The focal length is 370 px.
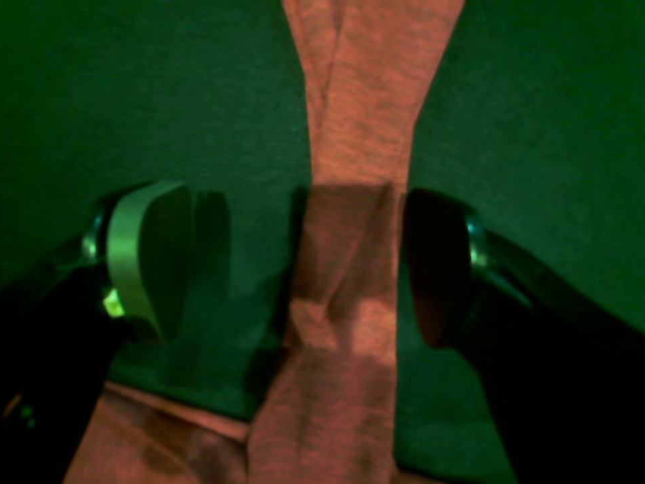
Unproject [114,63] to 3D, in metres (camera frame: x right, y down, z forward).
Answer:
(-0.080, -0.068, 0.134)

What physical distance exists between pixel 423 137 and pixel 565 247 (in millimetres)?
64

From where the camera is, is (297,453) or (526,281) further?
(297,453)

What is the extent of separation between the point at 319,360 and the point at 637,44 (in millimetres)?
153

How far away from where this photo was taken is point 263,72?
132 mm

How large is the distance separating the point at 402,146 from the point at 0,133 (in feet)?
0.529

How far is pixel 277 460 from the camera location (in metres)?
0.154

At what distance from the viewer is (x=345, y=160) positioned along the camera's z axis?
0.129 m

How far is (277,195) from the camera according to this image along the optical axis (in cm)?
14.0

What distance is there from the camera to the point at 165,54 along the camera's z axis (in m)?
0.133

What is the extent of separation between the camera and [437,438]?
0.155 m

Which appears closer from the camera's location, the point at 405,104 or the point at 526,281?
the point at 526,281

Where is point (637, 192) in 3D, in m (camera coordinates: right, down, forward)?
(0.108, -0.017, 0.134)

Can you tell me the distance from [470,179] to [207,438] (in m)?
0.152

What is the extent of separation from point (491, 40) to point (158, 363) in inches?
7.03

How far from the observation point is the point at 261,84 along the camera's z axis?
5.25 inches

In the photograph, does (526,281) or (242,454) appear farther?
(242,454)

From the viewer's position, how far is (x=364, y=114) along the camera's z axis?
12.7 centimetres

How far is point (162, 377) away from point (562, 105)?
0.613 ft

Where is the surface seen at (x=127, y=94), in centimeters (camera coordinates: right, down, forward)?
(-7.5, -5.7, 13.6)

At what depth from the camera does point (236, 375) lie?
0.510ft
